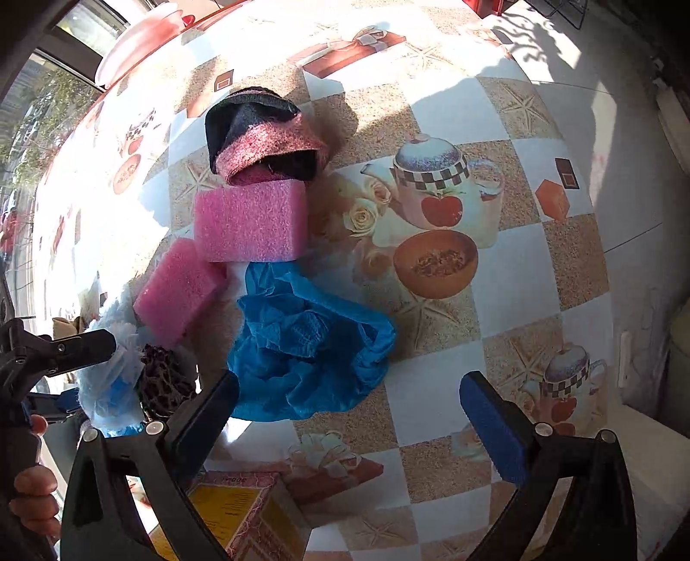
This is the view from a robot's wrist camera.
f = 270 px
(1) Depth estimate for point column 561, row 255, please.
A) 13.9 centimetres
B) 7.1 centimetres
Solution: A
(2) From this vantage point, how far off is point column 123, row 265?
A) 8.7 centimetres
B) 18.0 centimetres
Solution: B
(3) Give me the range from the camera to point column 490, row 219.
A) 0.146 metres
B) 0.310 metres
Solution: A
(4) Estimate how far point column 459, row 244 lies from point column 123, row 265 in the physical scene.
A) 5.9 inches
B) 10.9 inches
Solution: B
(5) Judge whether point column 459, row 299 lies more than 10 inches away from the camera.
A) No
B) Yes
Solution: A
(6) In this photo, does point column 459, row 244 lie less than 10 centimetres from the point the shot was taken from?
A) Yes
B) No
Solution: B
